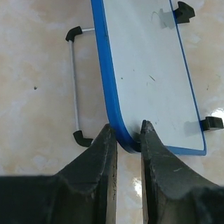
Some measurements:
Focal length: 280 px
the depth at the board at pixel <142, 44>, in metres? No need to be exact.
Depth: 0.20 metres.
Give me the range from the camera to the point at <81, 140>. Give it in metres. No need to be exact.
The camera is 0.33 metres from the point at <81, 140>.
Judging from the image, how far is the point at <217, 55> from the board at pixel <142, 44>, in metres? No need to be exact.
Roughly 0.19 metres in a straight line.
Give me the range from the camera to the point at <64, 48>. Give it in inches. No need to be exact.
Roughly 14 inches from the viewpoint.
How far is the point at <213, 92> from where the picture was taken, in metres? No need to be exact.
Maybe 0.34 metres.
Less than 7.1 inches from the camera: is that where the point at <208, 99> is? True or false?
false
